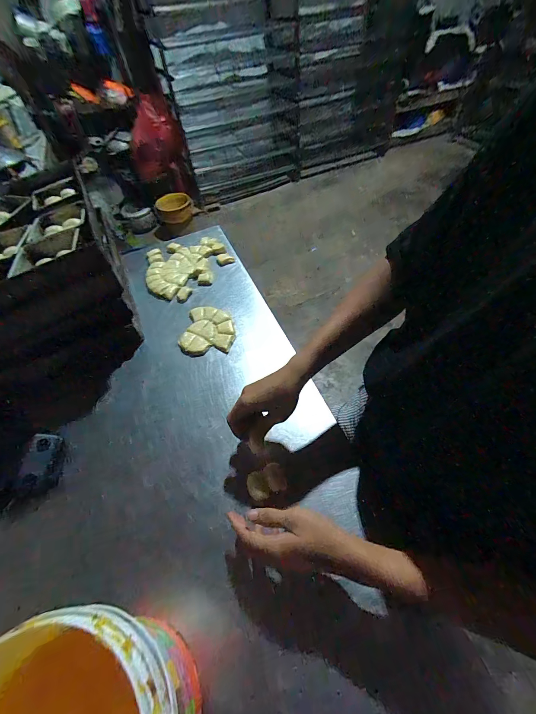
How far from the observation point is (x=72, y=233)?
1.980ft

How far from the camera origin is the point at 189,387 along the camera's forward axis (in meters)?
0.62

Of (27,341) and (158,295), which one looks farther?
(158,295)

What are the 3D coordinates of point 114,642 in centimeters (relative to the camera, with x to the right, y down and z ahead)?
(-13.9, 25.9, 27.2)

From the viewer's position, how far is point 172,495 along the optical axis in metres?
0.52

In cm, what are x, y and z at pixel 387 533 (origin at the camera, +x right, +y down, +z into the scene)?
(17.0, 25.0, 42.6)

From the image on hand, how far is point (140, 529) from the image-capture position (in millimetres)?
518

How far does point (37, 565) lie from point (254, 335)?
21.77 inches

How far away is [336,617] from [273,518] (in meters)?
0.17

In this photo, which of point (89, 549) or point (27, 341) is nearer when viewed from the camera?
point (89, 549)

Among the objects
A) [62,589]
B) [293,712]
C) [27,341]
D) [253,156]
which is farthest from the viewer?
[253,156]

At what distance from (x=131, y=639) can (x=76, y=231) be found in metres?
0.66

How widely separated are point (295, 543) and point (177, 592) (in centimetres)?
25.1

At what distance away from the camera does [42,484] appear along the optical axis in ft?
1.83

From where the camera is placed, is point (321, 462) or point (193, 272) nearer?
point (321, 462)

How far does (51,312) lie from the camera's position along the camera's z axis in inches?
22.86

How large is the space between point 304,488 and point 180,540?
22.1 centimetres

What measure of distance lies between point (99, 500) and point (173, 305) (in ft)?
1.48

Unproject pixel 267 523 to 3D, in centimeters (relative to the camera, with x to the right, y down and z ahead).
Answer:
(0.0, 21.1, 38.0)

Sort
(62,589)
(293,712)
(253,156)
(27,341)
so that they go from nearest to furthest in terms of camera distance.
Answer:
(293,712) < (62,589) < (27,341) < (253,156)

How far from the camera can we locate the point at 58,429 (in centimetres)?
59.2

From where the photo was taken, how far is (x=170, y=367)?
0.66 meters

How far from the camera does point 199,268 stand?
0.82 metres
